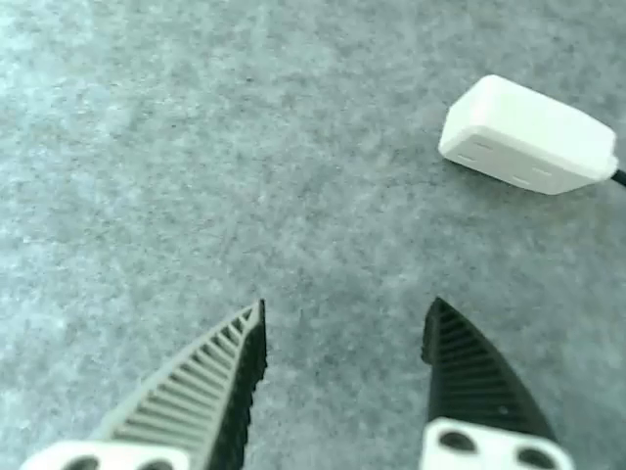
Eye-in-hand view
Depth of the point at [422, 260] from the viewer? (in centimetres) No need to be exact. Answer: 16 cm.
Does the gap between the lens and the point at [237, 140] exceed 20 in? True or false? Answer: False.
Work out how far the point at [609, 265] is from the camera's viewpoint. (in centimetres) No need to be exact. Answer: 16 cm.
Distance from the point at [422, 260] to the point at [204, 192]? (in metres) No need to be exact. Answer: 0.08 m.
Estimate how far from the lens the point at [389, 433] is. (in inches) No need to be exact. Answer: 6 in.
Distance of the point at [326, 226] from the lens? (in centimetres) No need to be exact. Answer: 16 cm.
